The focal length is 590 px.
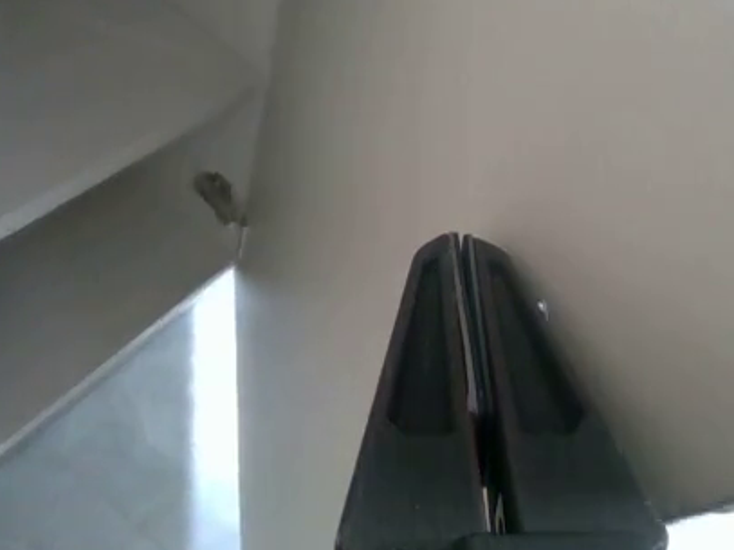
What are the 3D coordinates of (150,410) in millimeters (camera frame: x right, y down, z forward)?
(-249, 158, 702)

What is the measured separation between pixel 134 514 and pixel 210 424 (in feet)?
0.41

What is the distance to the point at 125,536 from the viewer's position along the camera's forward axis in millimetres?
626

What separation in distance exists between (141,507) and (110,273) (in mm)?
255

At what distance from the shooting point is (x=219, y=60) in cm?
51.2

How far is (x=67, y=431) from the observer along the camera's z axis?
666 mm

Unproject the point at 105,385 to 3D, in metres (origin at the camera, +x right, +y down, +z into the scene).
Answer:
(-0.302, 0.129, 0.708)

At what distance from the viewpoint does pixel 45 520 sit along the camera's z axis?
2.016 ft

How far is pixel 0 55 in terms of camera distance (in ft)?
1.43

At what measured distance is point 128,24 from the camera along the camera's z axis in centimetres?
49.2

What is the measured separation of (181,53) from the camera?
0.50m

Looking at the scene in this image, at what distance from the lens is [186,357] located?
2.447ft

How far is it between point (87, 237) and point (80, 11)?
0.886 feet

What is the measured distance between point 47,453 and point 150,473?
106 millimetres

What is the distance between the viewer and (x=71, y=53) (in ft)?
1.50

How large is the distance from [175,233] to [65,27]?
279 mm

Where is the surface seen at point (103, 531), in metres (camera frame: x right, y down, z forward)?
(-0.270, 0.265, 0.624)

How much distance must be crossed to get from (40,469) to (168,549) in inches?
6.20
